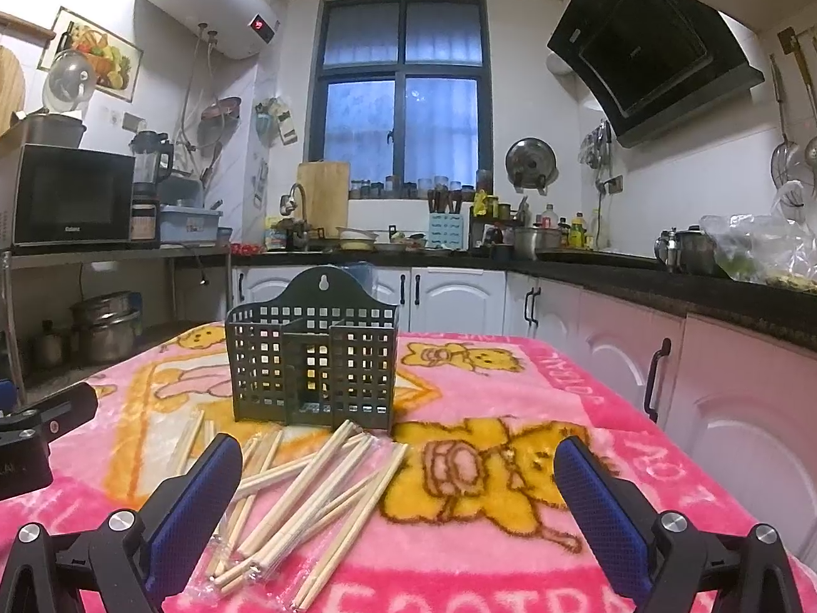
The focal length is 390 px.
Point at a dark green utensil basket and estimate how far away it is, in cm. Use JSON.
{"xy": [293, 349], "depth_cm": 37.5}
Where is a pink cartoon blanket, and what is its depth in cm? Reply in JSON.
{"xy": [470, 612], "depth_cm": 16.2}
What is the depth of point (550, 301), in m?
1.02
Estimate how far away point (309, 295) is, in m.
0.43
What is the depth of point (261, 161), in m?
2.04
